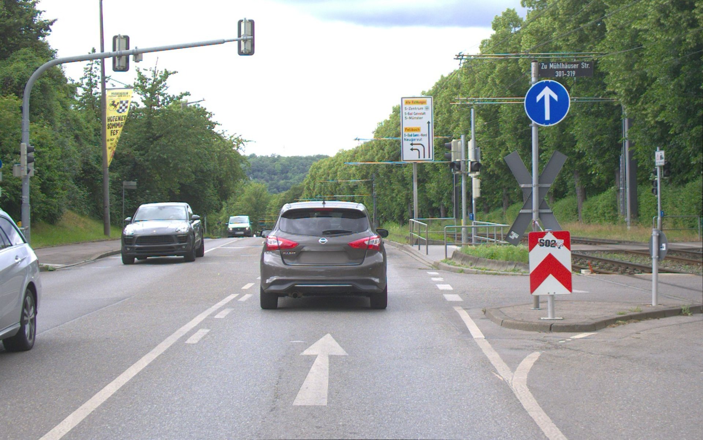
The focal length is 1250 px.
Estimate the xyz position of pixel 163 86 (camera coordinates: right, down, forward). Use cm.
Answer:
(-1064, -733, 7190)

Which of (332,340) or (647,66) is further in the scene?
(647,66)

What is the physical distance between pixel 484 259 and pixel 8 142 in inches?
837

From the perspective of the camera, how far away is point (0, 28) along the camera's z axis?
52054mm

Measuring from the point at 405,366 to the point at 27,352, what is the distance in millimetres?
4016

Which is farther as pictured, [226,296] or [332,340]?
[226,296]

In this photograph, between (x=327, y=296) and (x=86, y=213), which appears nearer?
(x=327, y=296)

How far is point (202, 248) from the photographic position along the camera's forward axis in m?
34.1

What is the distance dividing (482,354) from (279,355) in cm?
199

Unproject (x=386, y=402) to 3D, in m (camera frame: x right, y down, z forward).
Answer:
(0.29, 1.41, 9.52)

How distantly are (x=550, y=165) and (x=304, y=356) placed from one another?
203ft

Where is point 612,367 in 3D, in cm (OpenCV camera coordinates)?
(240, 137, 1140)

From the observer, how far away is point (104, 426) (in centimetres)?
843

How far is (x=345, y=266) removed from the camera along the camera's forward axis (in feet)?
54.2

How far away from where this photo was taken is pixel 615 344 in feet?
43.7

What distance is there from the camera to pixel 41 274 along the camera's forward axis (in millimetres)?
12918

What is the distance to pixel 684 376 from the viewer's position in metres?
10.9

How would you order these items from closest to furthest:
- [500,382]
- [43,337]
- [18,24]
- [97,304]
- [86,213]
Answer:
[500,382] → [43,337] → [97,304] → [18,24] → [86,213]

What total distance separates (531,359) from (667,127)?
3759 centimetres

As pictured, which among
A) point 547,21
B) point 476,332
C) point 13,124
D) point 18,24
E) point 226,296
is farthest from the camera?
point 547,21

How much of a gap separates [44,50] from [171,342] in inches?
1713

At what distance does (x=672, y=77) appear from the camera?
143 feet

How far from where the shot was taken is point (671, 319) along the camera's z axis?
1628cm
